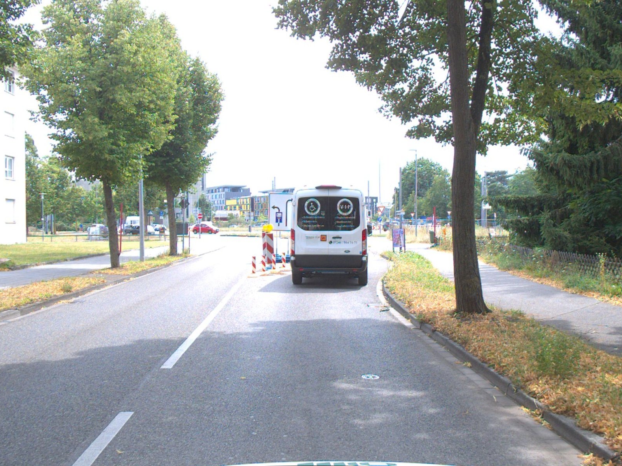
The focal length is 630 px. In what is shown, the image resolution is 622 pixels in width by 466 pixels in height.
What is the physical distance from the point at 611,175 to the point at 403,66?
13.6 meters

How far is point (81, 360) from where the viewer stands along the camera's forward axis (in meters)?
7.15

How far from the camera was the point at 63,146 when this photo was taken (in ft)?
61.2

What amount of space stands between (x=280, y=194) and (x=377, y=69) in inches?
680

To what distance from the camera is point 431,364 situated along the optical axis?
23.2 feet

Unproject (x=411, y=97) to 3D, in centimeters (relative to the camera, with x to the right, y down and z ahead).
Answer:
(175, -225, 1094)

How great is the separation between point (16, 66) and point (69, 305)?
15.5 feet

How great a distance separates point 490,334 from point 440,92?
16.5 ft

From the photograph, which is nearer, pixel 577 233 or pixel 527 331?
pixel 527 331

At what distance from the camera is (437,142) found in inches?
445

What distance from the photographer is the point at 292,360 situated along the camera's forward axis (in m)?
7.06

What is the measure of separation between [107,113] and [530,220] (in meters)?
14.9

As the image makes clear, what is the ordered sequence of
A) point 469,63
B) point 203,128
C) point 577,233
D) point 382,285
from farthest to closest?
1. point 203,128
2. point 577,233
3. point 382,285
4. point 469,63

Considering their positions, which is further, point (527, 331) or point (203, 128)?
point (203, 128)

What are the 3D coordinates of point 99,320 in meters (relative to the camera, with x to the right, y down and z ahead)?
(-3.48, 1.37, 10.33)

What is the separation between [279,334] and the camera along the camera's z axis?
8878 mm

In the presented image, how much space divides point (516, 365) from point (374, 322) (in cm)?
394

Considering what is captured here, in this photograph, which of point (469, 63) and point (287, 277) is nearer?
point (469, 63)

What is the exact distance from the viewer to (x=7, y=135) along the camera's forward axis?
41.0 metres

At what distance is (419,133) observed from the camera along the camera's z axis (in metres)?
11.5

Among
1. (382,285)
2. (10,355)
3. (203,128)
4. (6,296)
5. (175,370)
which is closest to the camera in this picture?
(175,370)

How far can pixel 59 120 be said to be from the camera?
1889 cm

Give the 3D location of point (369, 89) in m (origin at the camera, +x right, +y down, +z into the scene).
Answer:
(1.04, -2.42, 11.11)
